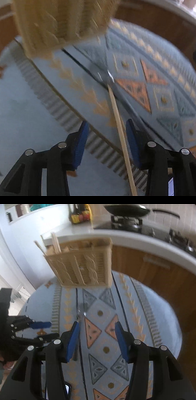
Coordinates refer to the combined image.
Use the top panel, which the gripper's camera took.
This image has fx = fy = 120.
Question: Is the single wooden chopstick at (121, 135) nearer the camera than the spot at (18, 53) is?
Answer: yes

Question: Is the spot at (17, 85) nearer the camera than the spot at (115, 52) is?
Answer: yes

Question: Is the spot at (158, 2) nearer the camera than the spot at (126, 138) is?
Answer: no

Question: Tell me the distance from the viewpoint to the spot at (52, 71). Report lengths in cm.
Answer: approx. 18.5 centimeters

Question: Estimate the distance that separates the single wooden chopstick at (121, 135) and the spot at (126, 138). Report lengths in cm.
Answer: approx. 0.9 centimeters

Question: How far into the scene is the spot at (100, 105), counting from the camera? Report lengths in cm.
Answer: approx. 17.7 centimeters

